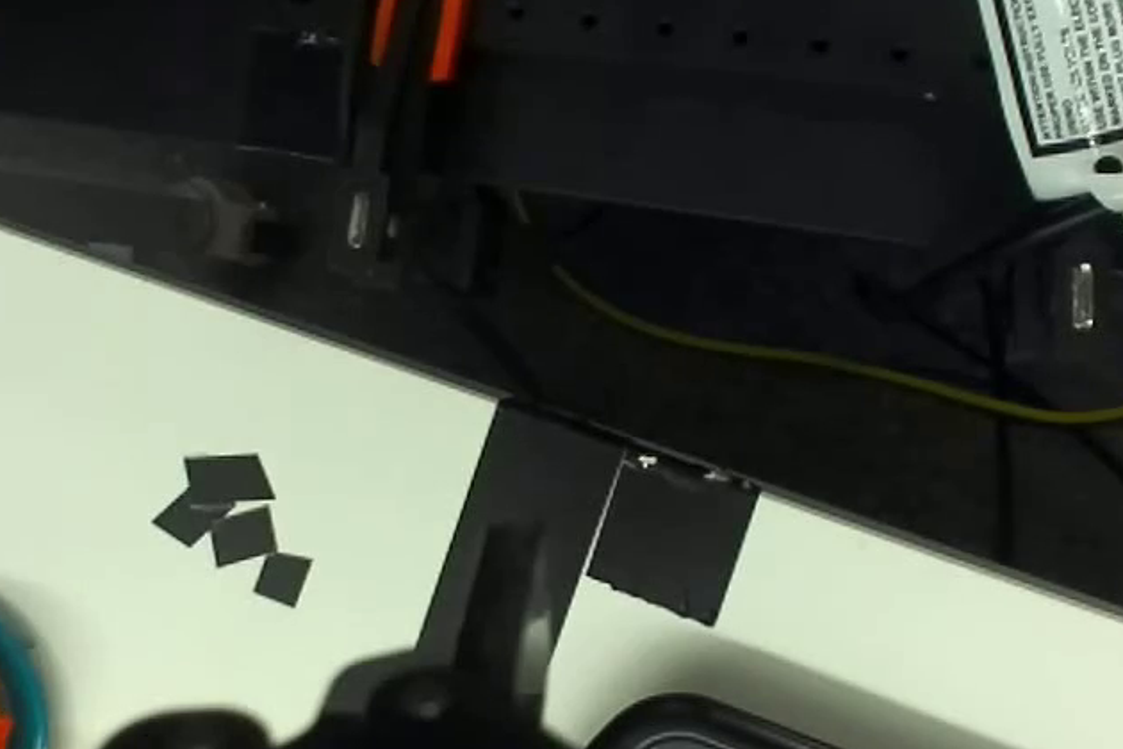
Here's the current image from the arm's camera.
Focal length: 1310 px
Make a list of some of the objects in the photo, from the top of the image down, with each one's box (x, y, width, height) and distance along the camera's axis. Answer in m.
- black square piece: [184, 453, 91, 55]; 0.495 m
- black square piece: [212, 506, 66, 61]; 0.494 m
- black square piece: [255, 553, 57, 53]; 0.493 m

